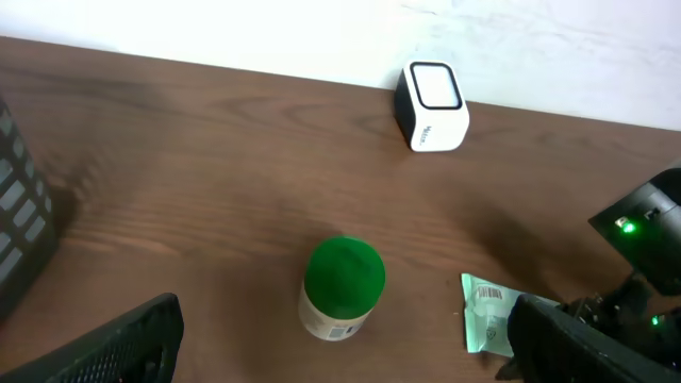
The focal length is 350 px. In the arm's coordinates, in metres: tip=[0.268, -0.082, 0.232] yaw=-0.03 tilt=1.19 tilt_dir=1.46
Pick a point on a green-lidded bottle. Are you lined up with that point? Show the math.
Green-lidded bottle: at (343, 282)
Going straight down, the gripper lands: below the picture
Error right in the picture ≈ 0.033 m
Error up in the picture ≈ 0.090 m
Picture right, in the arm's axes = (cos(yaw), sin(yaw)) = (cos(-0.03), sin(-0.03)) = (1.000, -0.030)
Picture up, in the arm's axes = (-sin(yaw), cos(yaw)) = (0.030, 1.000)
Move = error right × picture right + error up × picture up = 0.033 × (1.000, -0.030) + 0.090 × (0.030, 1.000) = (0.036, 0.089) m
Target = tip + move = (0.268, -0.082) + (0.036, 0.089) = (0.304, 0.007) m
Length of the move = √(0.036² + 0.089²) = 0.096 m
Lined up (within 0.02 m)? 0.096 ≥ 0.02, so no
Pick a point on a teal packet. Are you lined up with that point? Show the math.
Teal packet: at (486, 313)
Going straight down, the gripper lands: below the picture
Error right in the picture ≈ 0.190 m
Error up in the picture ≈ 0.099 m
Picture right, in the arm's axes = (cos(yaw), sin(yaw)) = (cos(-0.03), sin(-0.03)) = (1.000, -0.030)
Picture up, in the arm's axes = (-sin(yaw), cos(yaw)) = (0.030, 1.000)
Move = error right × picture right + error up × picture up = 0.190 × (1.000, -0.030) + 0.099 × (0.030, 1.000) = (0.193, 0.093) m
Target = tip + move = (0.268, -0.082) + (0.193, 0.093) = (0.461, 0.011) m
Length of the move = √(0.193² + 0.093²) = 0.214 m
Lined up (within 0.02 m)? 0.214 ≥ 0.02, so no
